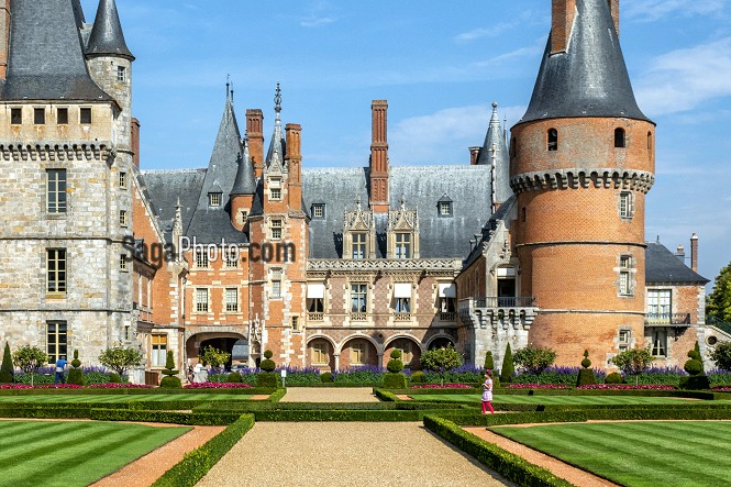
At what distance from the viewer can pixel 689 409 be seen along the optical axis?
101 feet

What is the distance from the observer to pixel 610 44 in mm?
50150

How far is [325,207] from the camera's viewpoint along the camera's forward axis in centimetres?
6380

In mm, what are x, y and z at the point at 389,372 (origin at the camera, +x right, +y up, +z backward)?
(948, -5357, -45056)

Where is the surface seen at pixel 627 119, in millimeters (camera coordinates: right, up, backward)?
(11323, 5451, -49249)

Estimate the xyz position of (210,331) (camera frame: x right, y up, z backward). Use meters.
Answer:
(-8.55, -4.87, -58.50)

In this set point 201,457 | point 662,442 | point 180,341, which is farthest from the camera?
point 180,341

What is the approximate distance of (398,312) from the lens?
6061 cm

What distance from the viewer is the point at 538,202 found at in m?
50.2

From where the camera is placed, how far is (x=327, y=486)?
16.5 m

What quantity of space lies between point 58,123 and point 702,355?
36.6m

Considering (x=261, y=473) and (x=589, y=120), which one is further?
(x=589, y=120)

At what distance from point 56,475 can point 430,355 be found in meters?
34.7

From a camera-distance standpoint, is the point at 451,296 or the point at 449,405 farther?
the point at 451,296

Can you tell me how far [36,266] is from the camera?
43.5 meters

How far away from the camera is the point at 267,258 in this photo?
58.2 meters

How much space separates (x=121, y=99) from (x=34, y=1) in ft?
19.2

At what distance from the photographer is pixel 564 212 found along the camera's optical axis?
49.6 metres

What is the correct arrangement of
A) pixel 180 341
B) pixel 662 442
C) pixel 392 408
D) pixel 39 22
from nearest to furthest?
pixel 662 442, pixel 392 408, pixel 39 22, pixel 180 341

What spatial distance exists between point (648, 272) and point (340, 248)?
16.5 metres

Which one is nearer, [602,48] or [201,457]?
[201,457]

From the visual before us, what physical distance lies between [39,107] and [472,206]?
28786 millimetres

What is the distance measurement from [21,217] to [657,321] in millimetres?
31558
